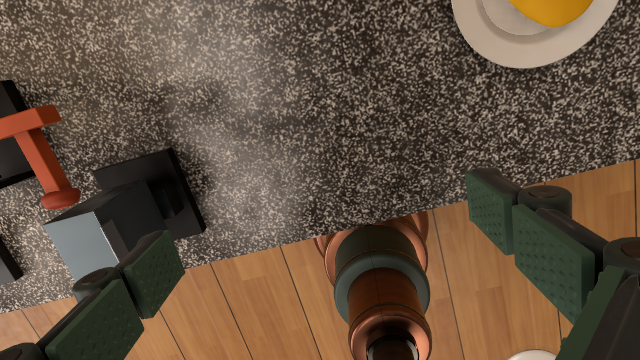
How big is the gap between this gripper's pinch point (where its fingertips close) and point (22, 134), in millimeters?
540

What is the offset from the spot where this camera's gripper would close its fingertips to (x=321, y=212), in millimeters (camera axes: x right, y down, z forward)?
(4, 48, 596)

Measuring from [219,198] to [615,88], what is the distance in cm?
79.0

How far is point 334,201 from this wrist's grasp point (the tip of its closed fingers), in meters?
0.588

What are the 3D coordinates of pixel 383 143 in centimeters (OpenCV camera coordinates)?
(12.6, -7.2, 71.1)

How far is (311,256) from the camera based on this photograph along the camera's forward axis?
185.1 cm

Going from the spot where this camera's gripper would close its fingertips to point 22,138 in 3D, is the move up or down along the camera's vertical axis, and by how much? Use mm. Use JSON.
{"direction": "up", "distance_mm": 79}

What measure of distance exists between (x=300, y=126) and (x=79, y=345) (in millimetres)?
619

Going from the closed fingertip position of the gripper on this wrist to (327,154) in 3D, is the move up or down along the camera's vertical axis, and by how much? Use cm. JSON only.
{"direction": "up", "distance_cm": 7.2}

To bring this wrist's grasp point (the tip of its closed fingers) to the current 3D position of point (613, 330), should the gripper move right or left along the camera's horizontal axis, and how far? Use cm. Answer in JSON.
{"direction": "right", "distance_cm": 5.7}

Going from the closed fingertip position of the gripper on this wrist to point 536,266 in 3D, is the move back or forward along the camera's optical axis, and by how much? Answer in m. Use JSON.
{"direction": "back", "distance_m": 0.056}

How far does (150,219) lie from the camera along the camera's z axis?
66.6 cm

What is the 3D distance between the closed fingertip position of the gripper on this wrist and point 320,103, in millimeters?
548

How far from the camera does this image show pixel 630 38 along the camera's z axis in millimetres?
632

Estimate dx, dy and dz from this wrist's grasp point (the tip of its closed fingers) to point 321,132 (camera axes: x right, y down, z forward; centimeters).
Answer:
(0.4, -11.4, 54.0)

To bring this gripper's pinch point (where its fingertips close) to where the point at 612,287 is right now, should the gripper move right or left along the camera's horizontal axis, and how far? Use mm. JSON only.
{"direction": "right", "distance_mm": 64}

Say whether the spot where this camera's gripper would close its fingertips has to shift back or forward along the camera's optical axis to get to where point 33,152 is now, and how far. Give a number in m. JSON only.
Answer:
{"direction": "forward", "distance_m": 0.343}

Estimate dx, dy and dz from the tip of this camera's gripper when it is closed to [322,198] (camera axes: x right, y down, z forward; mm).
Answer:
(6, 18, 586)

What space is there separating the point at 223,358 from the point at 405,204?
182.6 centimetres

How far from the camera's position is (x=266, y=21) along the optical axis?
64.8cm
